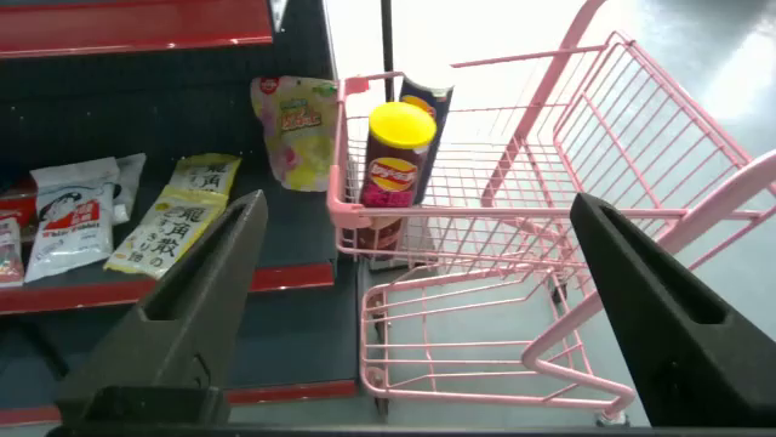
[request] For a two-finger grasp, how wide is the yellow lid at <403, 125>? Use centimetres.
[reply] Looks like 6.7 cm.
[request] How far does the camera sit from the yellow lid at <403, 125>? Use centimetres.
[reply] Estimated at 39.4 cm.
